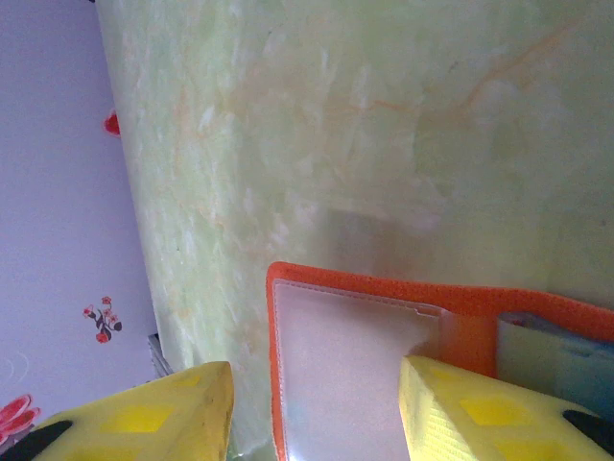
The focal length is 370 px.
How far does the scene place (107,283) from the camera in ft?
1.776

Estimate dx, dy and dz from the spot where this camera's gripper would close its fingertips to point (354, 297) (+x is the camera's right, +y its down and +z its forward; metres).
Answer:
(0.010, -0.019, 0.007)

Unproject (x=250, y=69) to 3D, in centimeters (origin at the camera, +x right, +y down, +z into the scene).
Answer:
(-2.5, -6.8, 15.8)

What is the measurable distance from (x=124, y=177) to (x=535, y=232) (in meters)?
0.563

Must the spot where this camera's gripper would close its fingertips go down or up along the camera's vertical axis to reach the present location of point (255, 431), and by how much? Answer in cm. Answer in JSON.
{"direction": "down", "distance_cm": 9.5}

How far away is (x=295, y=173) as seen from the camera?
0.144 m

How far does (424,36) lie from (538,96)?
3.1cm

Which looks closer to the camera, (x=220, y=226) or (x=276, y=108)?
(x=276, y=108)

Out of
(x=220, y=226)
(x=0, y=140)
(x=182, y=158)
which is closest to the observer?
(x=220, y=226)

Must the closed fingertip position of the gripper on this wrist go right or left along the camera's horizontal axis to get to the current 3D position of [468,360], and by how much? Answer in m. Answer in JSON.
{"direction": "right", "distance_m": 0.034}

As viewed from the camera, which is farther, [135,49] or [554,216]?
[135,49]

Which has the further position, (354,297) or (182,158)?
(182,158)

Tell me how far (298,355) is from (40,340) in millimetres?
543

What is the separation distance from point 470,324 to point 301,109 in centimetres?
9.0

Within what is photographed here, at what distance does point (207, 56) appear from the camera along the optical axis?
19.2 centimetres

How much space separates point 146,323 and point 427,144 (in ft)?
1.921

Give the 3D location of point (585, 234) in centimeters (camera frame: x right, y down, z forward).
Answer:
(5.1, 0.1, 6.8)

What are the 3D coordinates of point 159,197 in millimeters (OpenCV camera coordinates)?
(-136, -31, 339)

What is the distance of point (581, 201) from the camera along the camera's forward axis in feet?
0.221

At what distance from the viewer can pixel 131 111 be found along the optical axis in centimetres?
37.1

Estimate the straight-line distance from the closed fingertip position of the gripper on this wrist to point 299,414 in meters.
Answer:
0.039

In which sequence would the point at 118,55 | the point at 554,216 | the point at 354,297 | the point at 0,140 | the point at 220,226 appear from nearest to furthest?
the point at 554,216 < the point at 354,297 < the point at 220,226 < the point at 118,55 < the point at 0,140

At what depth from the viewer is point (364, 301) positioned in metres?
0.098

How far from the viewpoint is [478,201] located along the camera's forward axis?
8.4 centimetres

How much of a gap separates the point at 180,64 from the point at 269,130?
114 millimetres

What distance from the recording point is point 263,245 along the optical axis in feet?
0.590

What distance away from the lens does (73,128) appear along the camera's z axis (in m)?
0.496
